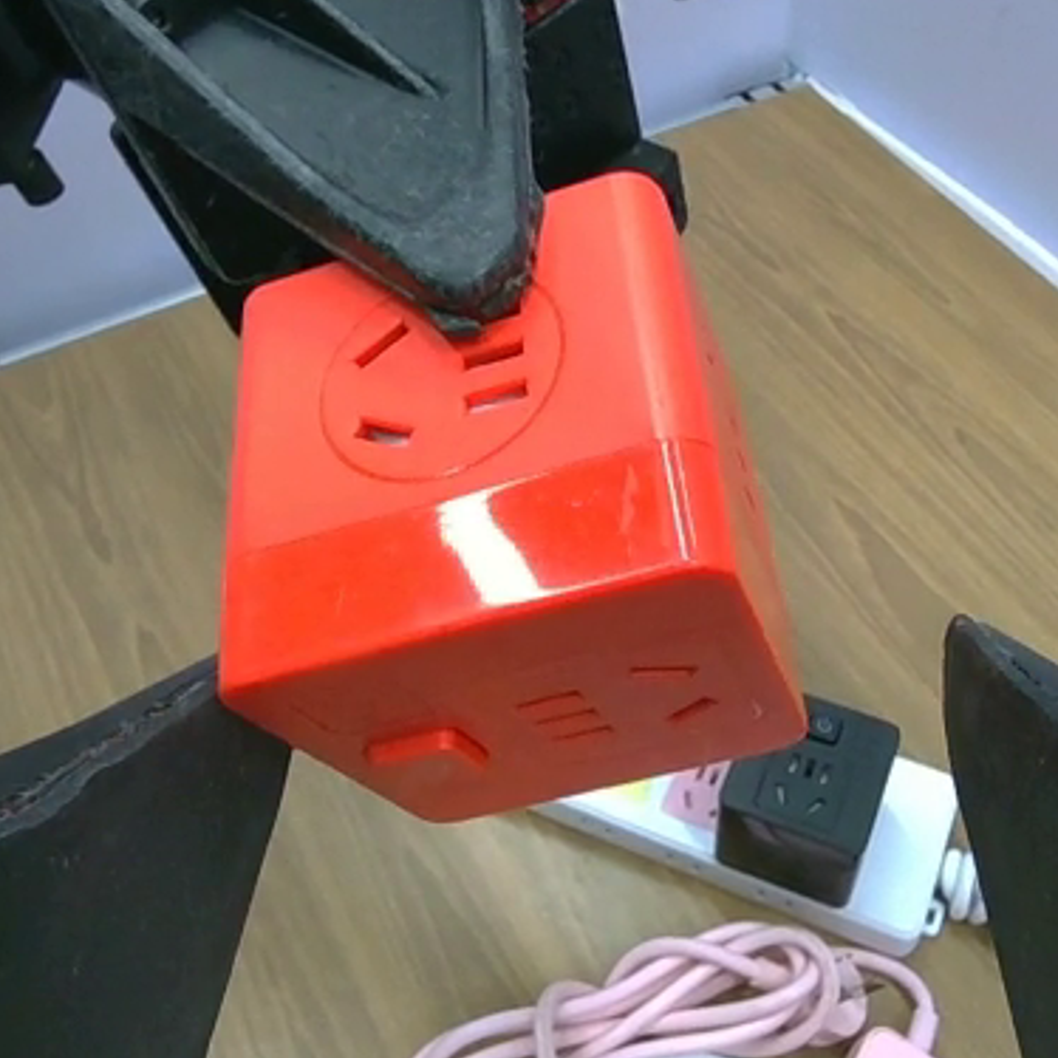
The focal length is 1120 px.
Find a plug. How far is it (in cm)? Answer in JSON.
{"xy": [799, 810], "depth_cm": 42.5}
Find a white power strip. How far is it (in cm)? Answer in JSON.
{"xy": [892, 909], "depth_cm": 46.0}
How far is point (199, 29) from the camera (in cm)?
15.8
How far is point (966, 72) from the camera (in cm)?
76.7
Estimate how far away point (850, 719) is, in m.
0.447
